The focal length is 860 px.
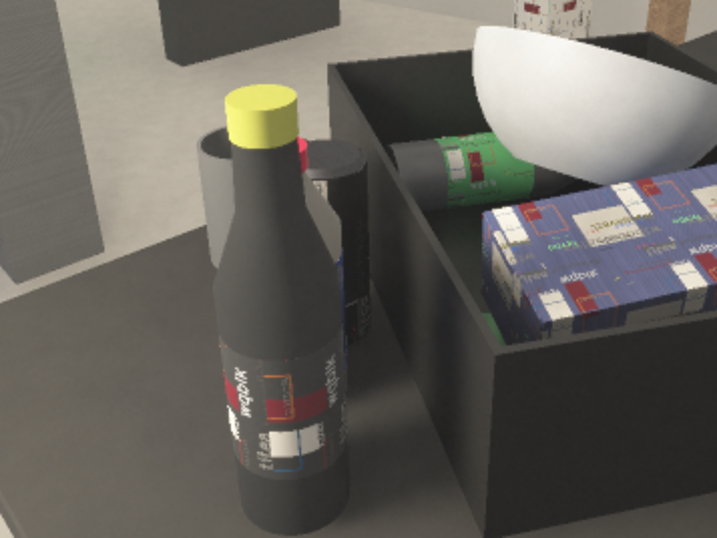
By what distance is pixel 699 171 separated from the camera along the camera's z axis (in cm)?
52.0

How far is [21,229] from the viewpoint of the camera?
2109mm

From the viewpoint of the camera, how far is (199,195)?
2.542 meters

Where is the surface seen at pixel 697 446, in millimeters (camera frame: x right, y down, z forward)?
(175, 91, 452)

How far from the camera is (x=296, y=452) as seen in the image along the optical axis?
428mm

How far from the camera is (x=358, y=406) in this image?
540 mm

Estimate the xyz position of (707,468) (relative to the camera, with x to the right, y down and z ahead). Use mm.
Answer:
(184, 104, 463)

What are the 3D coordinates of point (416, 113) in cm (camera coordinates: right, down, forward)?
(5.2, -13.8, 75.3)

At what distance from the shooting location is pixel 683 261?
1.528ft

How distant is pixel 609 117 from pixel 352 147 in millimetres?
170

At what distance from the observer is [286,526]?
456 millimetres

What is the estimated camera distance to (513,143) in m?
0.621

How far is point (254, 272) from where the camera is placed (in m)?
0.380

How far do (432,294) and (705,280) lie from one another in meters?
0.144

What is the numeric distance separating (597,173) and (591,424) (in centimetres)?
22.9
